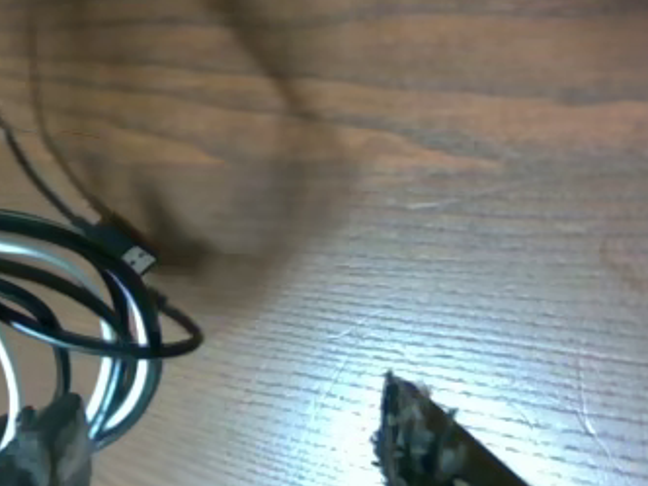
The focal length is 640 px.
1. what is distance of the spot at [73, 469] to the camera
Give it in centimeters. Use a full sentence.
The z-distance from the camera to the spot at [73, 469] is 8.8 cm.
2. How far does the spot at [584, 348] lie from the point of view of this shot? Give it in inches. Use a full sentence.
Along the camera's viewing axis, the spot at [584, 348] is 8.5 in out.
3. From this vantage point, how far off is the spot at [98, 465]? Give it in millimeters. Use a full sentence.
In camera coordinates, the spot at [98, 465] has a depth of 304 mm.
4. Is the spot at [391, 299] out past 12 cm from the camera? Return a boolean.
true
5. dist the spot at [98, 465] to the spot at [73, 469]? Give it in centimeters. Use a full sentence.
From the spot at [98, 465] to the spot at [73, 469] it is 24.2 cm.
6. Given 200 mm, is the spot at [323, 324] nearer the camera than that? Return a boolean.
false
